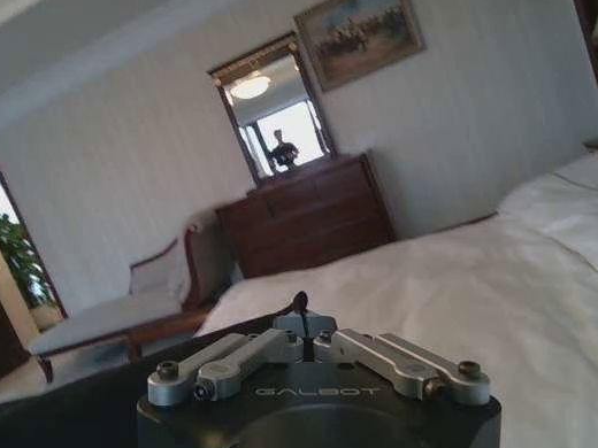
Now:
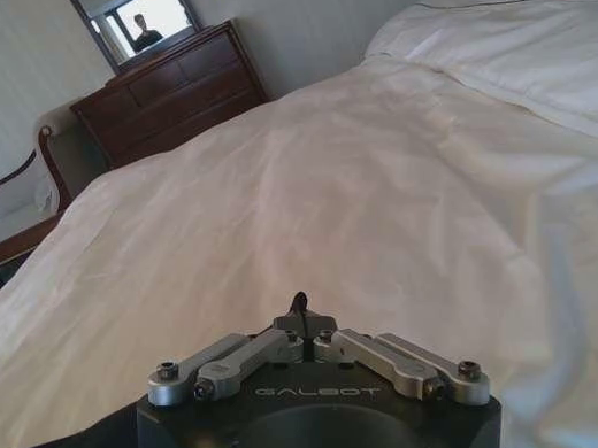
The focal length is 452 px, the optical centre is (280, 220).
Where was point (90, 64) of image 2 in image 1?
[235, 174]
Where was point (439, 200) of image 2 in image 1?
[578, 393]
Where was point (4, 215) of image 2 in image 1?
[138, 292]
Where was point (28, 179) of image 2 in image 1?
[165, 265]
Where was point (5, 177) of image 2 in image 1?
[146, 259]
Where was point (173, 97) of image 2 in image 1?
[303, 212]
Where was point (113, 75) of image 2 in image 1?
[254, 186]
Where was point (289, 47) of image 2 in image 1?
[415, 178]
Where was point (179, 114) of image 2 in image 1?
[307, 228]
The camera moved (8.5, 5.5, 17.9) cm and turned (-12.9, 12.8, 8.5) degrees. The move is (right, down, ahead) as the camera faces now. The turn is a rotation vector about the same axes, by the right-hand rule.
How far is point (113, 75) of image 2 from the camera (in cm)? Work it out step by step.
In image 1: (254, 186)
Lens distortion: small
Without the rotation = (254, 186) rotated by (12.9, -12.8, -8.5) degrees = (133, 89)
Shift in x = 133 − 113 = 20 px
Pixels from centre = 133 − 280 = -147 px
Depth = (focal length × move right − pixels from centre × move ahead) ÷ shift = (452 × 8.5 − (-147) × 17.9) ÷ 20 = (3842 − (-2631.3)) ÷ 20 = 6473.3 ÷ 20 = 323.7 cm
